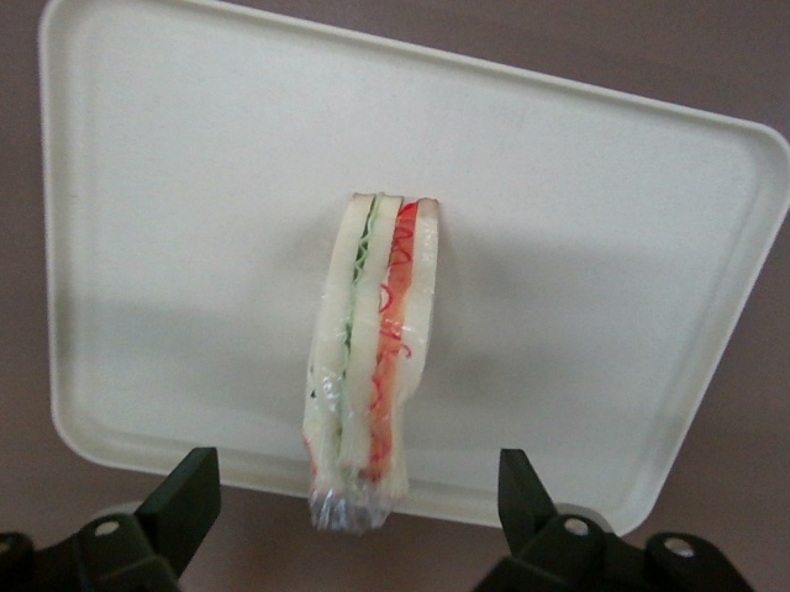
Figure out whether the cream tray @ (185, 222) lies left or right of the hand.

left

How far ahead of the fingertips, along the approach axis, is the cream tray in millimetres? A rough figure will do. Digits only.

112

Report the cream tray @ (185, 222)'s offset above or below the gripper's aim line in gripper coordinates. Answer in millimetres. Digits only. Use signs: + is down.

-79

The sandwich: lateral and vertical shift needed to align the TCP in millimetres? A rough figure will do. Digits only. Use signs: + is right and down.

1, -22

